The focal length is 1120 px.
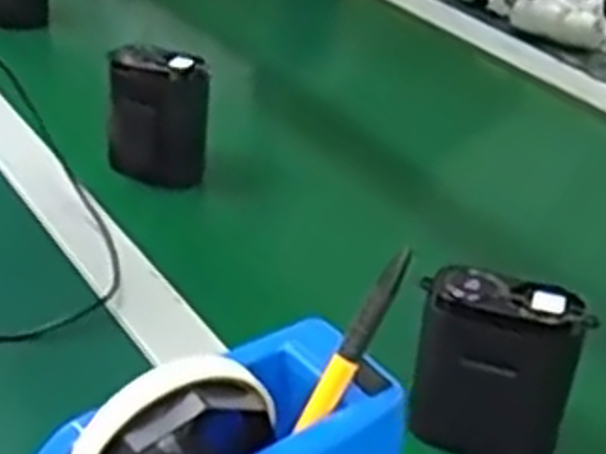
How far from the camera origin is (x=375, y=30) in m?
1.22

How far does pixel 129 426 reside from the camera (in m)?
0.38

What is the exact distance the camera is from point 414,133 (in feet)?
3.82

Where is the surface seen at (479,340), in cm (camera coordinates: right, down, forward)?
(7.6, 5.0, 51.7)

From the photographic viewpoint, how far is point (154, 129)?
2.401ft

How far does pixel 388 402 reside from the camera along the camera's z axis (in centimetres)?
41.9

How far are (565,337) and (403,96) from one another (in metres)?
0.69

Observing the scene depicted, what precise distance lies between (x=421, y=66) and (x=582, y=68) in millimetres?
216

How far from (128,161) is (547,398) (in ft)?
1.10

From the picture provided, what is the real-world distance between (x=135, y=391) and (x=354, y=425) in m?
0.08

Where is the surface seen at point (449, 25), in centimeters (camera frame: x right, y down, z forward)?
(13.2, -18.7, 107.4)

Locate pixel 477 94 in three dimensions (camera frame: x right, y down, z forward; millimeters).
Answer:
(159, -124, 1094)

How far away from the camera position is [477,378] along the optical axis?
52.2cm

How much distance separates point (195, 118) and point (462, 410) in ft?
0.99

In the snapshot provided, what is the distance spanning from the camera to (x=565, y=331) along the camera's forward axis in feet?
1.68

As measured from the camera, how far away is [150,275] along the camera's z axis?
624 mm

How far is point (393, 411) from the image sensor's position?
421mm
